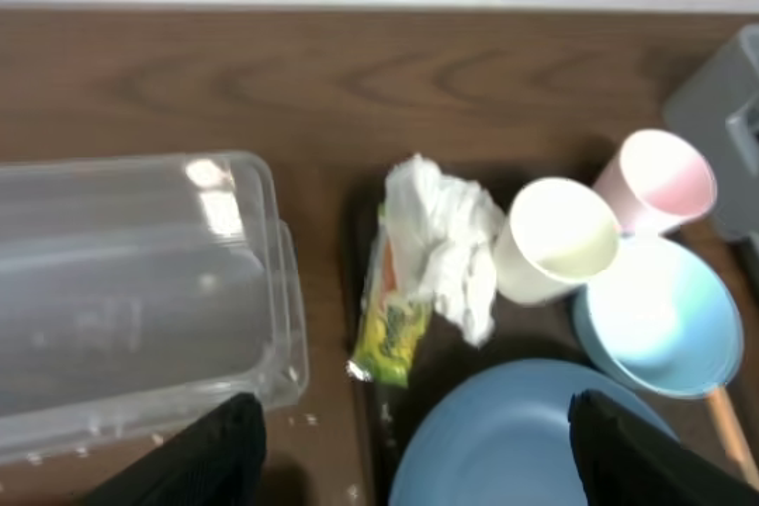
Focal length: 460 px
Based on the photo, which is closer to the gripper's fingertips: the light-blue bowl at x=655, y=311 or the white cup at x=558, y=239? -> The white cup.
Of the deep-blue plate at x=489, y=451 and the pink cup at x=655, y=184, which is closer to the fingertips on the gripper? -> The deep-blue plate.
